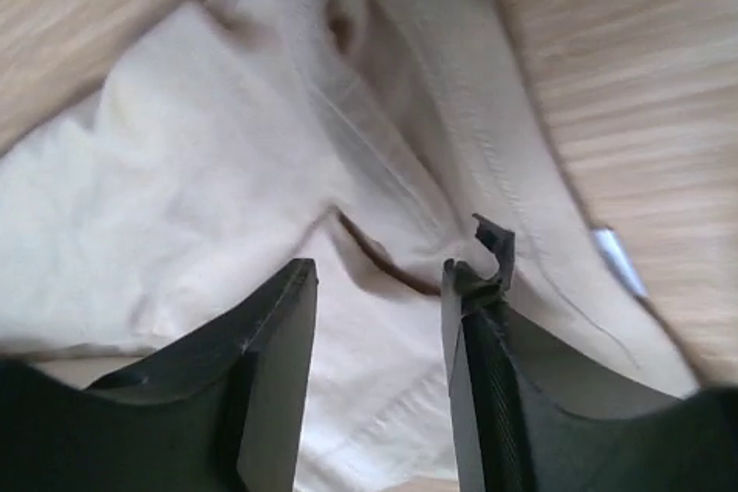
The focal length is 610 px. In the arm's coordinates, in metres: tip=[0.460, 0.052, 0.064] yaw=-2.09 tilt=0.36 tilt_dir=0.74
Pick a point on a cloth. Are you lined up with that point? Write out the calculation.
Cloth: at (345, 81)
Going straight down, the gripper lands at: (399, 220)
Gap right in the picture ~ -0.013 m
Gap up in the picture ~ 0.042 m
Picture right, in the arm's axes = (cos(yaw), sin(yaw)) = (cos(-2.09), sin(-2.09)) = (-0.496, -0.868)
Picture up, in the arm's axes = (-sin(yaw), cos(yaw)) = (0.868, -0.496)
Move = gap right * picture right + gap up * picture up = -0.013 * (-0.496, -0.868) + 0.042 * (0.868, -0.496) = (0.043, -0.010) m
New position = tip + move = (0.460, 0.052) + (0.043, -0.010) = (0.503, 0.042) m
Distance to move = sqrt(0.043**2 + (-0.010)**2) = 0.044 m
Lined up (within 0.02 m)? 0.044 >= 0.02, so no
